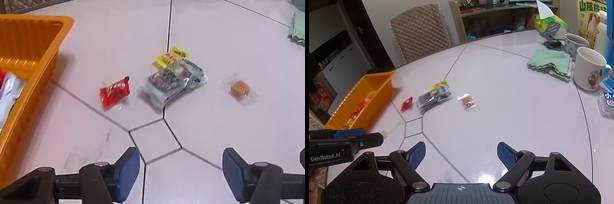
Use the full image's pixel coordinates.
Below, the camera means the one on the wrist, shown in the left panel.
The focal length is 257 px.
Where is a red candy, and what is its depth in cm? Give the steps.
Pixel: (115, 91)
Opposite edges: (100, 100), (129, 87)
Apparent size = sqrt((129 - 100)**2 + (100 - 87)**2) = 32 px
Actual size ~ 3.9 cm
Depth = focal length * actual size / apparent size = 257 * 3.9 / 32 = 31.3 cm
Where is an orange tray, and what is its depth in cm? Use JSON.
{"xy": [16, 27], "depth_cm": 30.5}
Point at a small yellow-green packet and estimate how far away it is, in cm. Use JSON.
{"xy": [171, 55], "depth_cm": 36.2}
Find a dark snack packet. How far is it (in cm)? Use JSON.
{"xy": [173, 84], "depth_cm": 31.0}
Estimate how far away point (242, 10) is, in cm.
51.5
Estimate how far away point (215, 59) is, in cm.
39.1
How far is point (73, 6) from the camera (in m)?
0.46
